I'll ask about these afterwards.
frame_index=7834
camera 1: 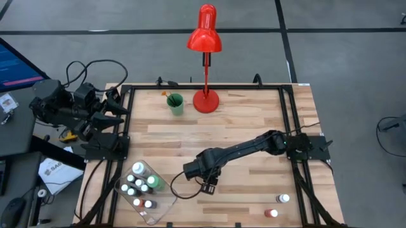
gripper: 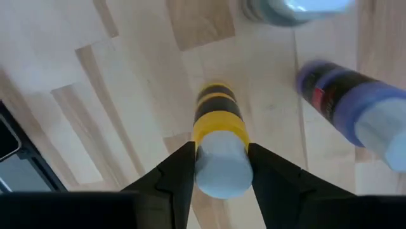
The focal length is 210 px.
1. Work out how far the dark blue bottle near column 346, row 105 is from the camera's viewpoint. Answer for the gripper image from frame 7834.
4.3 inches
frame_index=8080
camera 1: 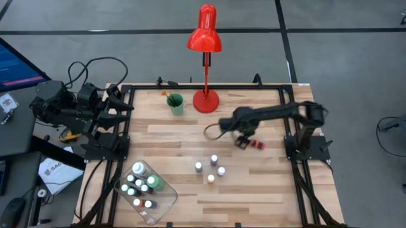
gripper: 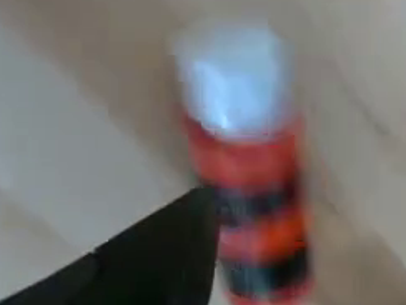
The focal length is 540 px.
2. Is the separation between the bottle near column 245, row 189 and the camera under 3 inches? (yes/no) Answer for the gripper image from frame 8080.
No
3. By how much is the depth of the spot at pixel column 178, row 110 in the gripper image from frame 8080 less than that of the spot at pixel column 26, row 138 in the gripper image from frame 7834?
1.5 inches
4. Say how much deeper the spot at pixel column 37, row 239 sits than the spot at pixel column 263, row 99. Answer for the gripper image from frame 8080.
1.7 inches
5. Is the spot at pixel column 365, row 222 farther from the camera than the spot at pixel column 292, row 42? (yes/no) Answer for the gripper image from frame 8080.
Yes
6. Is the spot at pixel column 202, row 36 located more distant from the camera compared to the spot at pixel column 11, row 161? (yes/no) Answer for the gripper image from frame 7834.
No
